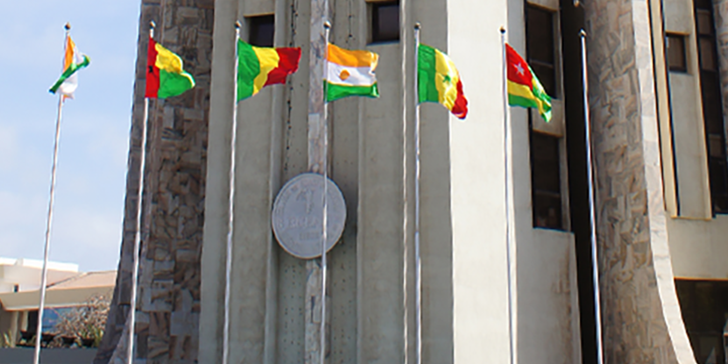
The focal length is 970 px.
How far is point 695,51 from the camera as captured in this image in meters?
28.1

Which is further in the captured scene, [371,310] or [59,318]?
[59,318]

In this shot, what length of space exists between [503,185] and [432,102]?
346 centimetres

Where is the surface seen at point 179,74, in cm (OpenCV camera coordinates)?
(-395, -228, 2066)

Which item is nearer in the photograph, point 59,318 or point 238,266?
point 238,266

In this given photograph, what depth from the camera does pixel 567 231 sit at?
2606 centimetres

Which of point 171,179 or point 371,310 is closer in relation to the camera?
point 371,310

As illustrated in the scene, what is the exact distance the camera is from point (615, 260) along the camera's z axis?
85.5ft

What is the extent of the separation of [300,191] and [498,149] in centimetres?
494

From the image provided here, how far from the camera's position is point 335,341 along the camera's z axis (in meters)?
22.7

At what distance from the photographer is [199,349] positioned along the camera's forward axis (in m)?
24.4

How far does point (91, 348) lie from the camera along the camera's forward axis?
3292 centimetres

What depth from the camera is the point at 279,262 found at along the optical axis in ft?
77.1

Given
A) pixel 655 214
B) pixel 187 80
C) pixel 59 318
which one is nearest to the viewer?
pixel 187 80

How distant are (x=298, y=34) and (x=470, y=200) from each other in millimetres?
6125

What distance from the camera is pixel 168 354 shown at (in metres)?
26.2

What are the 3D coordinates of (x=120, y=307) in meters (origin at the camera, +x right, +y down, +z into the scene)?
(-7.37, 3.79, 29.48)

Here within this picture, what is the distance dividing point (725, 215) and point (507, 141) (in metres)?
8.32

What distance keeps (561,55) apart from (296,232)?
9.62 m

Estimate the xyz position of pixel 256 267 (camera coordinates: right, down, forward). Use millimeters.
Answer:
(-2620, 2063, 23651)

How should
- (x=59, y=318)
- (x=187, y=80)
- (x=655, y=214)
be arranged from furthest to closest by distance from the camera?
(x=59, y=318) > (x=655, y=214) > (x=187, y=80)

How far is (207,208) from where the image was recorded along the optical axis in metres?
24.7

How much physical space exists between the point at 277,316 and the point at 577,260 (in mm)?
8561
